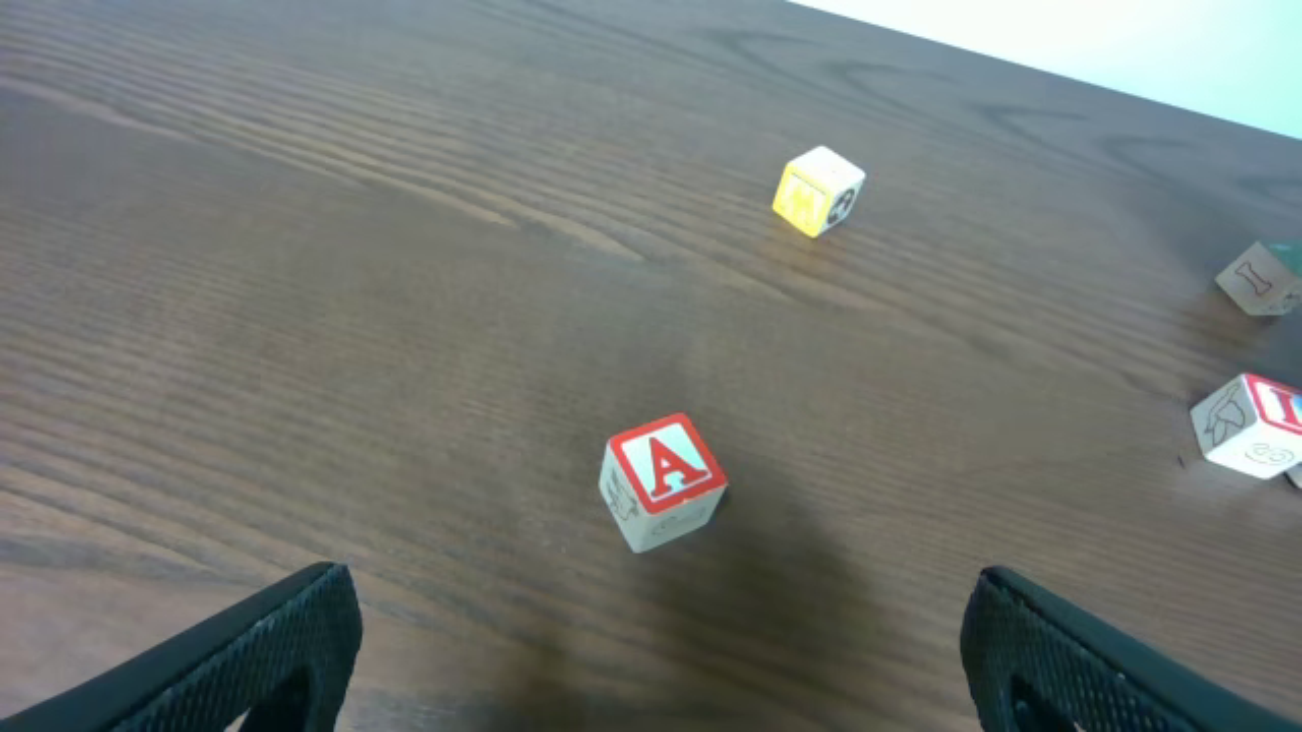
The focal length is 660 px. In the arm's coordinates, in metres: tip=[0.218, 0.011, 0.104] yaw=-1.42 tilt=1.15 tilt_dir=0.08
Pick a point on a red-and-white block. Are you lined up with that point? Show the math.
Red-and-white block: at (1250, 413)
Where the gripper would land if lowered straight down: below the image
Offset right in the image: about 0.272 m
Offset up in the image: about 0.130 m
Image right, in the arm's axes = (cos(yaw), sin(yaw)) = (cos(-1.42), sin(-1.42)) = (0.150, -0.989)
Image up, in the arm's axes = (-sin(yaw), cos(yaw)) = (0.989, 0.150)
Move = offset right * image right + offset up * image up = 0.272 * (0.150, -0.989) + 0.130 * (0.989, 0.150) = (0.169, -0.250) m
New position = tip + move = (0.218, 0.011) + (0.169, -0.250) = (0.387, -0.239) m
Length of the move = sqrt(0.169^2 + (-0.250)^2) = 0.302 m
Lined up (within 0.02 m)? 0.302 >= 0.02, so no
